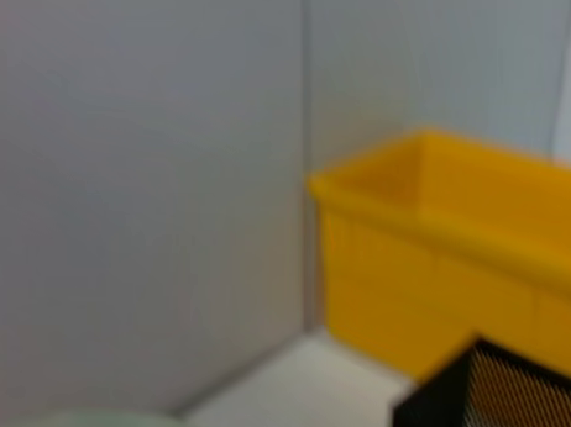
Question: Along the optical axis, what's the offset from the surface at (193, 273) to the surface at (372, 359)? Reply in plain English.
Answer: It's 7.0 cm deeper.

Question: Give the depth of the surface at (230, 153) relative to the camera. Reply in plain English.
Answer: It's 42.8 cm away.

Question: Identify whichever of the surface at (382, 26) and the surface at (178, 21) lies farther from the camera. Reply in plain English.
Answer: That's the surface at (382, 26).

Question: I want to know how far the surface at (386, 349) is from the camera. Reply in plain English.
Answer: It's roughly 49.0 cm from the lens.

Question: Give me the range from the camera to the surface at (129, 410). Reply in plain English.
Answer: It's about 42.6 cm away.

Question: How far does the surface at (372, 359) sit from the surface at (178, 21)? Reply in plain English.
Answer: Approximately 25.7 cm.

